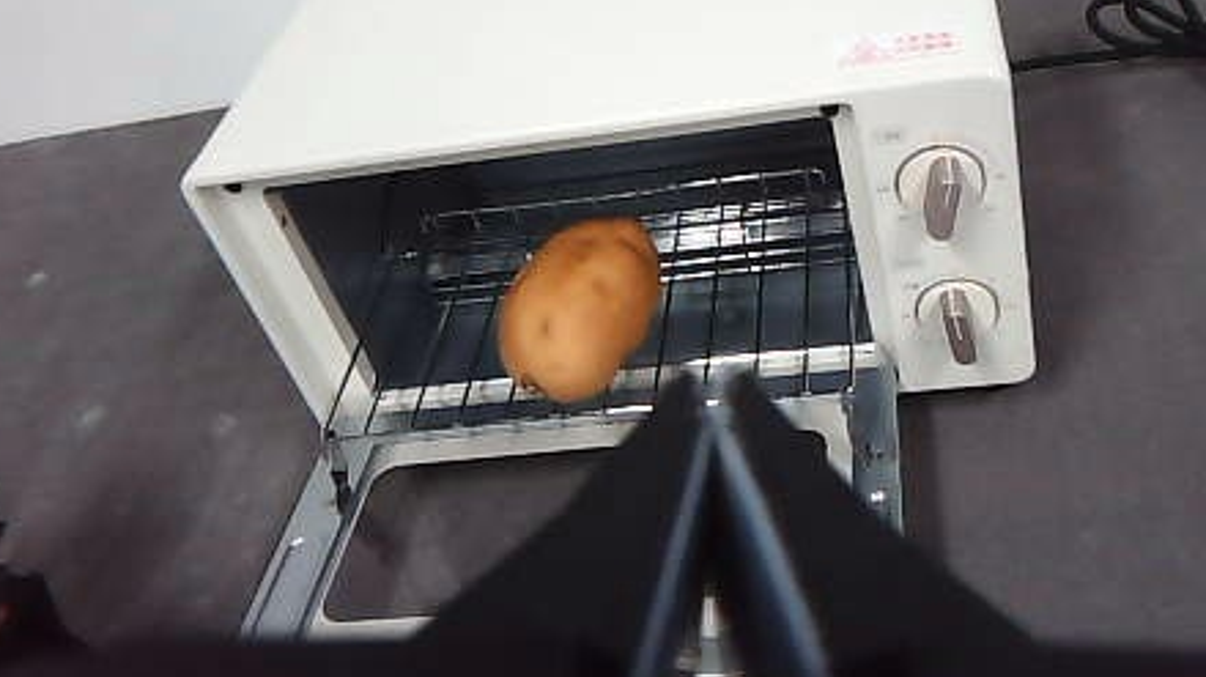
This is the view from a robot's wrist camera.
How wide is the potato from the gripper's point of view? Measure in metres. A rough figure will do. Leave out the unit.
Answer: 0.06
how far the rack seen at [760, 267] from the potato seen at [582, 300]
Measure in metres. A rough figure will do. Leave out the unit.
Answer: 0.14
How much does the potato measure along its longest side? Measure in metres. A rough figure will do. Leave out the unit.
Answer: 0.09
